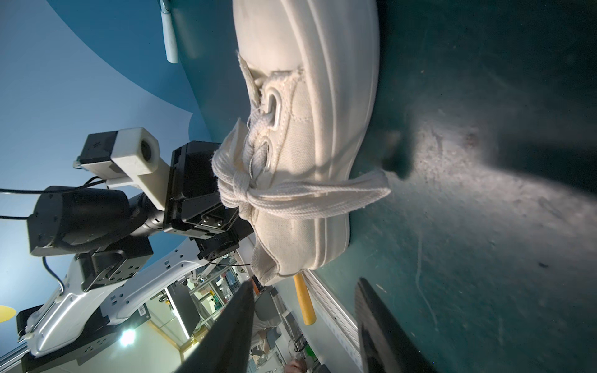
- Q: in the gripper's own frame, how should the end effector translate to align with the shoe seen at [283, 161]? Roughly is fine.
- Left: 9 mm and up: 35 mm.
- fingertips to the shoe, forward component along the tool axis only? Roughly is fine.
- About 56 mm.
